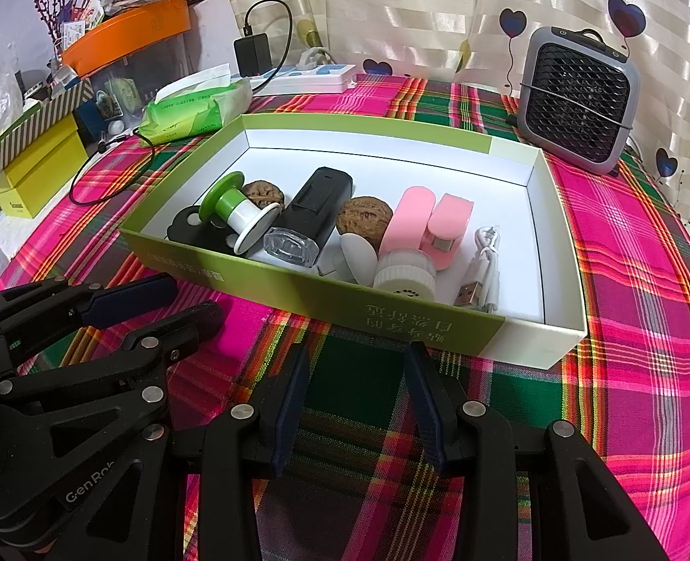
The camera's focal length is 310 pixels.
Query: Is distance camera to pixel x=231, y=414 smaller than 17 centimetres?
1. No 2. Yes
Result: 2
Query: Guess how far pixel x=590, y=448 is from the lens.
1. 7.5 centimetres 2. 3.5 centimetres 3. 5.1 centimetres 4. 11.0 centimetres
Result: 3
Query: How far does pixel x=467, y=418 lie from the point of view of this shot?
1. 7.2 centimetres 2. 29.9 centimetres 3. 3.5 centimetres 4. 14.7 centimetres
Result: 1
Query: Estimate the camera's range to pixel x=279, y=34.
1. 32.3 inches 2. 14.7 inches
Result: 2
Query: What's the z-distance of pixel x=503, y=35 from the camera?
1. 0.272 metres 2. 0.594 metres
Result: 1
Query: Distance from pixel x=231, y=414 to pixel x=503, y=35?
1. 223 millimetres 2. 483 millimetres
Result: 2
